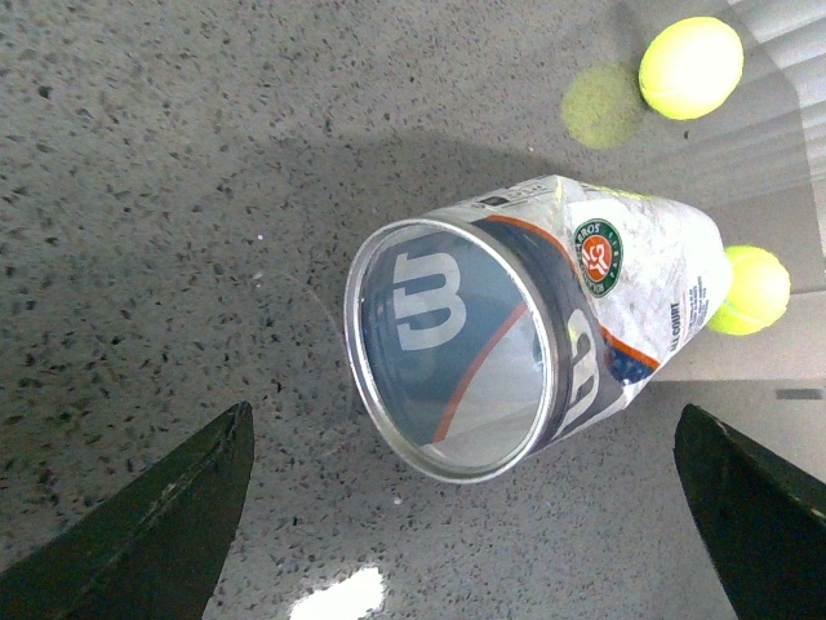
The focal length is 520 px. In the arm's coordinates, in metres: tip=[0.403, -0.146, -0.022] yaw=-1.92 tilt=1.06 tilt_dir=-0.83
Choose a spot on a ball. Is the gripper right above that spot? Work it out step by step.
Ball: at (692, 63)
Where the gripper would land: (288, 450)
Offset right in the picture ~ 0.240 m
Offset up in the picture ~ 0.273 m
Picture right, in the arm's axes = (cos(yaw), sin(yaw)) = (cos(-1.92), sin(-1.92)) = (-0.342, -0.940)
Picture up, in the arm's axes = (-sin(yaw), cos(yaw)) = (0.940, -0.342)
Move = offset right * picture right + offset up * picture up = 0.240 * (-0.342, -0.940) + 0.273 * (0.940, -0.342) = (0.175, -0.319) m
Target = tip + move = (0.403, -0.146) + (0.175, -0.319) = (0.578, -0.465) m
Distance to move = sqrt(0.175**2 + (-0.319)**2) = 0.364 m
Lined up (within 0.02 m)? 0.364 >= 0.02, so no
